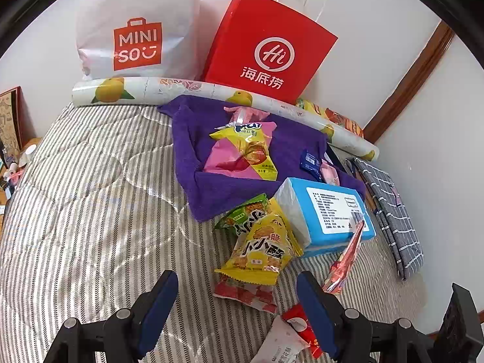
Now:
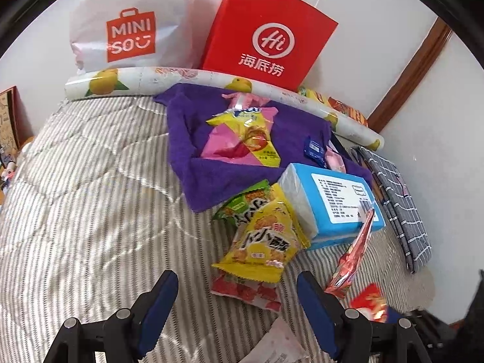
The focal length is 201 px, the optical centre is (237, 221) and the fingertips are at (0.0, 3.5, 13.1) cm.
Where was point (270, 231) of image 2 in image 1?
[267, 240]
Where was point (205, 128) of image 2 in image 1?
[207, 141]
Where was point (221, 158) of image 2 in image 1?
[223, 171]
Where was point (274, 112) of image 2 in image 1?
[273, 127]
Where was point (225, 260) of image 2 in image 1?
[226, 266]
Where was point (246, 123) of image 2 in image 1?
[247, 139]
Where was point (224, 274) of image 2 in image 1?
[226, 278]
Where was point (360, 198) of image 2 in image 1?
[352, 209]
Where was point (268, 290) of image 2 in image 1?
[265, 293]
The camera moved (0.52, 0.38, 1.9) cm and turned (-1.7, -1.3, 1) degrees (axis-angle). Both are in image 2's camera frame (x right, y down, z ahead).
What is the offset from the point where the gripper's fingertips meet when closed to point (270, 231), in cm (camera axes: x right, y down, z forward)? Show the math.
Match in image 1: (267, 240)
Lens distortion: small
Without the rotation = (267, 240) rotated by (1.7, 1.3, -1) degrees = (272, 233)
Disparity in x = 272 − 270 = 2 px, too small to triangulate
Depth by eye ≈ 14.3 cm
Right of the camera = (x − centre x) × depth / focal length = (270 − 237) × 14.3 / 201 = 2.3 cm
Down from the camera = (y − centre y) × depth / focal length = (231 − 221) × 14.3 / 201 = 0.7 cm
From the fingertips = (right, down, depth) − fingertips = (2.3, 0.7, 14.3) − (0.0, 3.5, 13.1) = (2.3, -2.8, 1.2) cm
Between the fingers? no
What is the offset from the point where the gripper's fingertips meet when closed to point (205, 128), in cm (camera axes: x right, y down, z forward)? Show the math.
Match in image 1: (207, 141)
Lens distortion: small
Without the rotation = (207, 141) rotated by (1.7, 1.3, -1) degrees = (210, 135)
Disparity in y = 135 − 128 = 7 px, too small to triangulate
Depth by eye ≈ 27.4 cm
Right of the camera ≈ -4.8 cm
Down from the camera ≈ -13.9 cm
From the fingertips = (right, down, depth) − fingertips = (-4.8, -13.9, 27.4) − (0.0, 3.5, 13.1) = (-4.8, -17.4, 14.3) cm
Between the fingers? no
